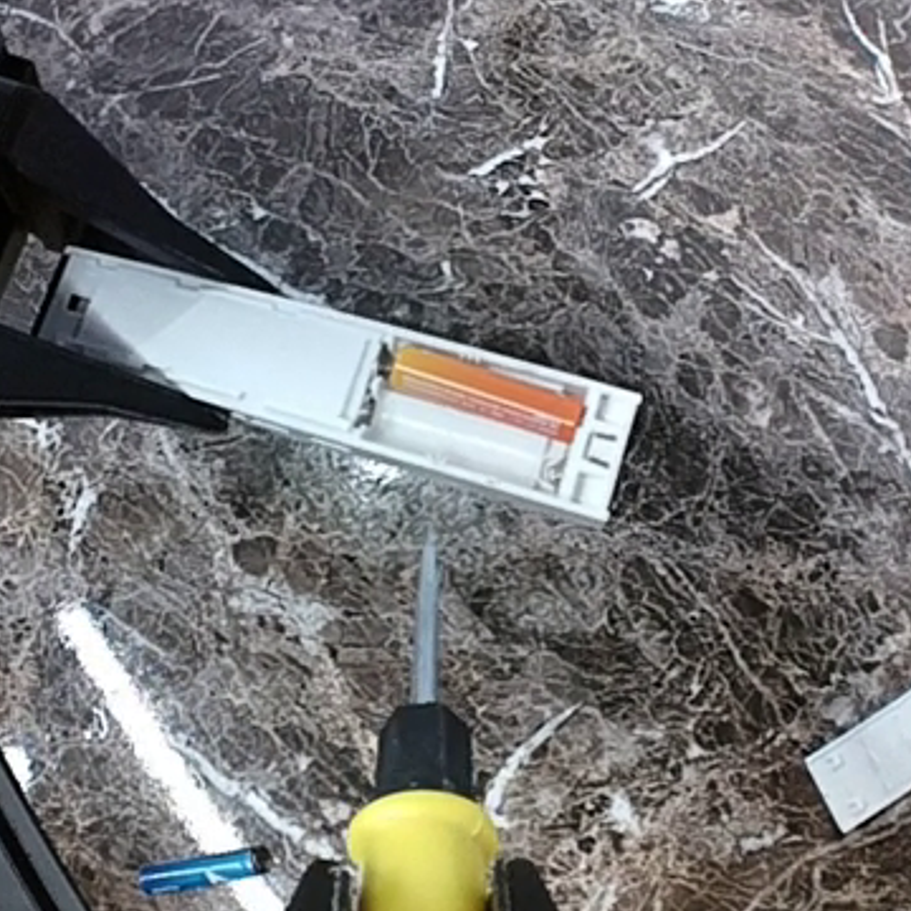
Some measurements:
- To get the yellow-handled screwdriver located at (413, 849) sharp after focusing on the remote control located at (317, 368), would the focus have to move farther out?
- No.
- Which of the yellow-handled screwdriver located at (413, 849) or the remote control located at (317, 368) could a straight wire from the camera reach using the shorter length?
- The yellow-handled screwdriver.
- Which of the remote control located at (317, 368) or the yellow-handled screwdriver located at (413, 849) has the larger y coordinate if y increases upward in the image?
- The remote control.
